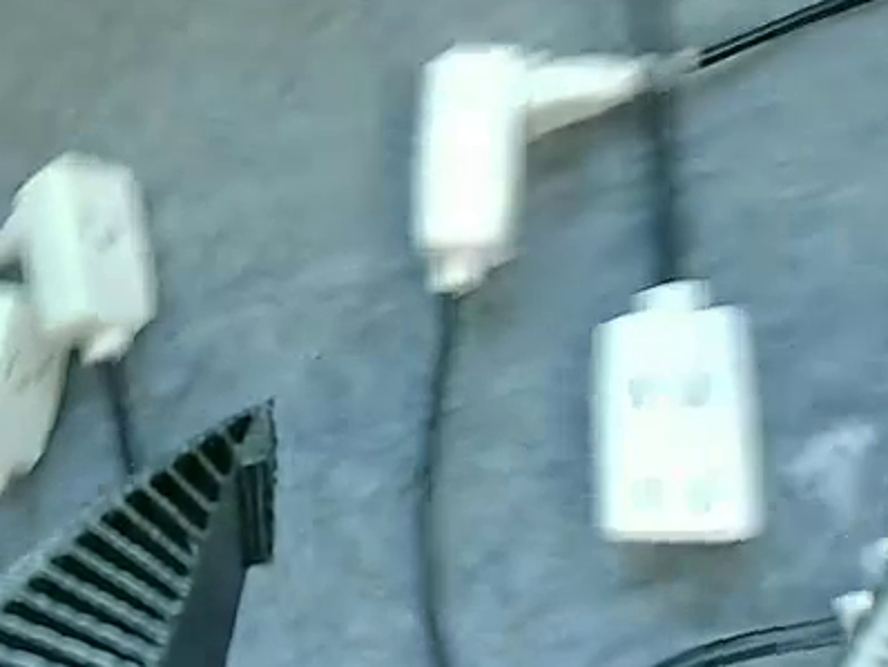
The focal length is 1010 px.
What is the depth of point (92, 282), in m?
0.293
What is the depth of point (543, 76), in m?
0.261
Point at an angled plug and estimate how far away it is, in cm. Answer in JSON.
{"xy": [480, 143], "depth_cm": 25.9}
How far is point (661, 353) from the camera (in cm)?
23.7
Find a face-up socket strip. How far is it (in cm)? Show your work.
Pixel: (674, 424)
Opposite edges: (670, 284), (680, 543)
Size in the image = √((680 − 670)² + (543 − 284)²) = 259 px
Physical size ≈ 6.1 cm
Depth = focal length × physical size / size in the image = 1010 × 6.1 / 259 = 23.8 cm
